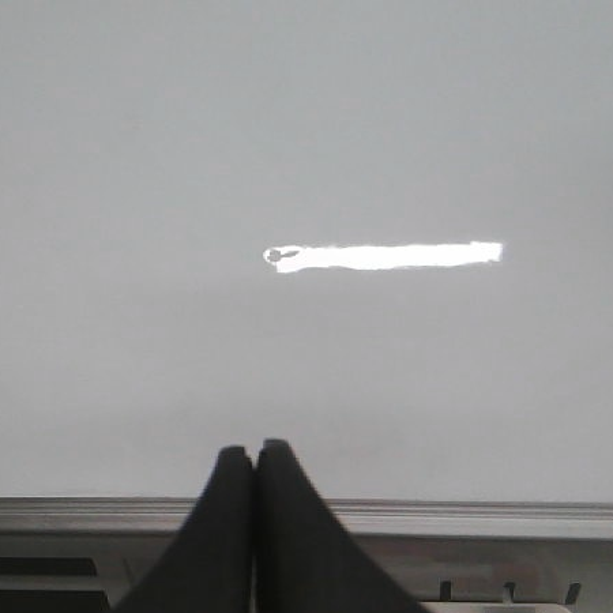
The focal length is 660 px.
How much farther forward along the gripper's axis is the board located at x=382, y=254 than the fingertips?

23.0cm more.

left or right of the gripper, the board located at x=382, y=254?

Looks like right.

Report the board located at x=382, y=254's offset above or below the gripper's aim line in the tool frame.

You'd move 2.1cm down.

